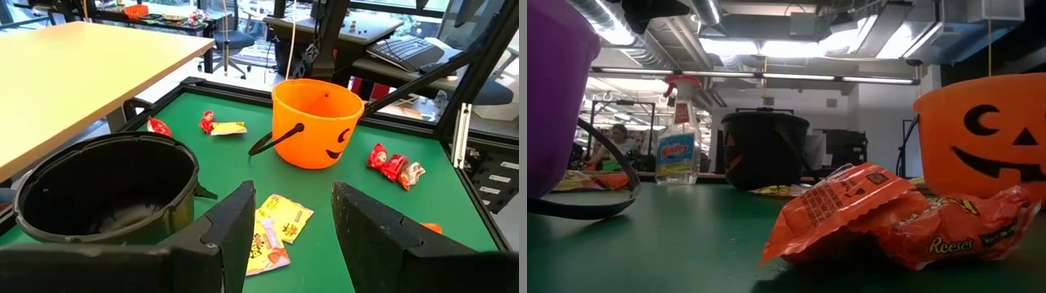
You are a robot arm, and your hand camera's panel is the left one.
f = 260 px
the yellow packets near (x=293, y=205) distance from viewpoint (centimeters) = 44.8
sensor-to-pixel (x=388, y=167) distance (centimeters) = 52.8
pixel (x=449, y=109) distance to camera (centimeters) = 63.3
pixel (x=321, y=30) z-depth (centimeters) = 58.7
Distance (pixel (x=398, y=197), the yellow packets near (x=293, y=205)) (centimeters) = 20.5
